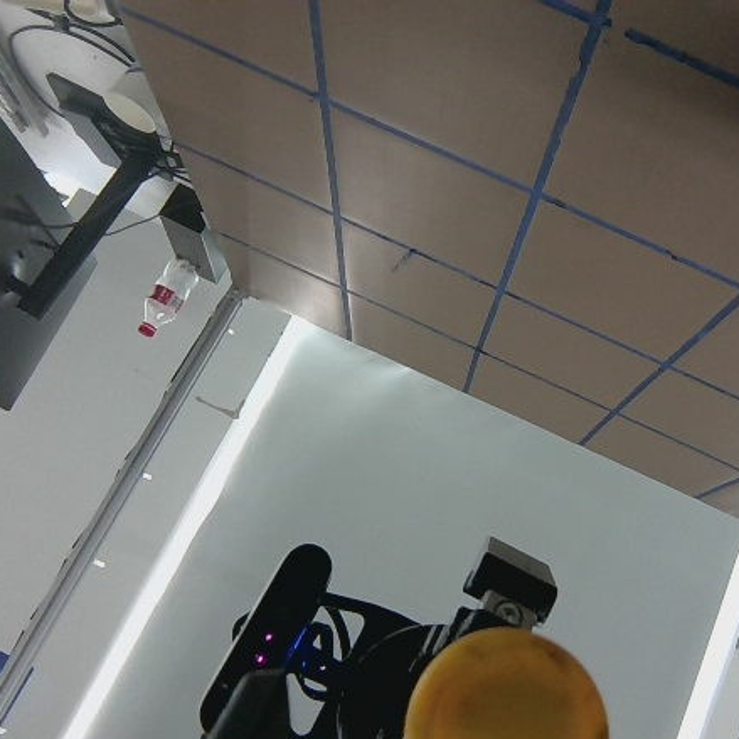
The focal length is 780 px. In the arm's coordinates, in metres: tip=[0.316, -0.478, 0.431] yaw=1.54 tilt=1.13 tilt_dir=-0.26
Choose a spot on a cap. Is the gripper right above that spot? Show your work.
Cap: at (504, 716)
Going straight down, the gripper lands: above the picture
Gap right in the picture ≈ -0.001 m
Gap up in the picture ≈ -0.002 m
Picture right, in the arm's axes = (cos(yaw), sin(yaw)) = (cos(1.54), sin(1.54)) = (0.031, 1.000)
Picture up, in the arm's axes = (-sin(yaw), cos(yaw)) = (-1.000, 0.031)
Move = gap right · picture right + gap up · picture up = -0.001 · (0.031, 1.000) + (-0.002) · (-1.000, 0.031) = (0.002, -0.001) m
New position = tip + move = (0.316, -0.478) + (0.002, -0.001) = (0.318, -0.479) m
Length of the move = √(0.002² + (-0.001)²) = 0.002 m
Lined up (within 0.02 m)? 0.002 < 0.02, so yes
